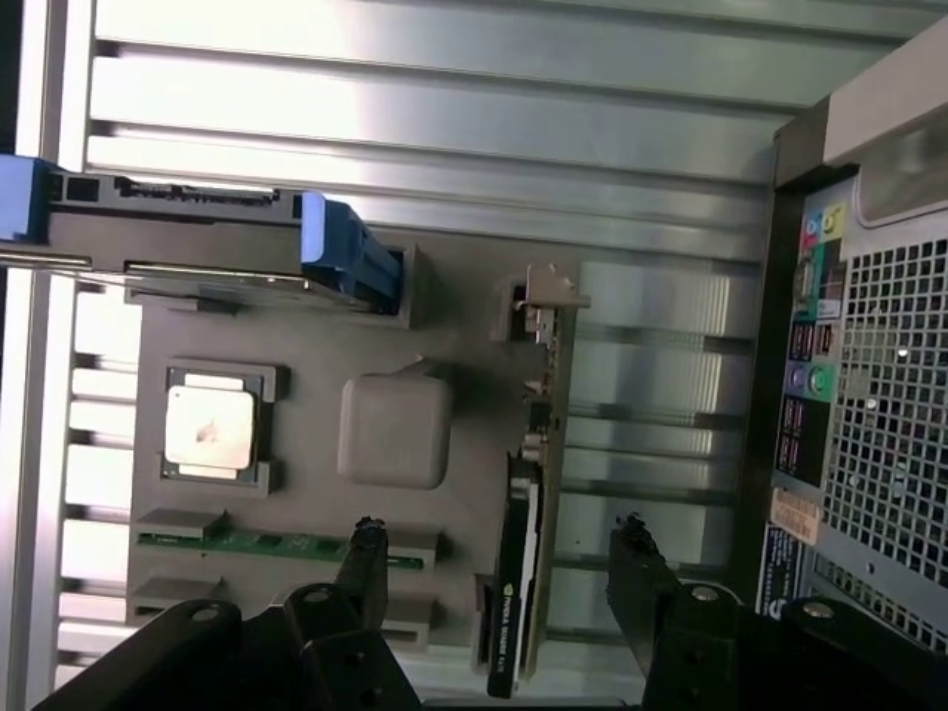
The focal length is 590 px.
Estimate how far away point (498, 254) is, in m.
0.292
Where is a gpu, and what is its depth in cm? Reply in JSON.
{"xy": [522, 505], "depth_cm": 22.0}
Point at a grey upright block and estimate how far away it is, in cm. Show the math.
Pixel: (393, 430)
Edges: (390, 487), (399, 370)
Apparent span = √((399 - 390)² + (487 - 370)²) = 117 px
Physical span ≈ 3.1 cm
Depth = focal length · physical span / apparent span = 590 · 3.1 / 117 = 15.6 cm
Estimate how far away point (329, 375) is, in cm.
29.3
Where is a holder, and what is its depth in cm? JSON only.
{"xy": [446, 341], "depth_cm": 29.3}
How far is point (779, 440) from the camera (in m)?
0.279
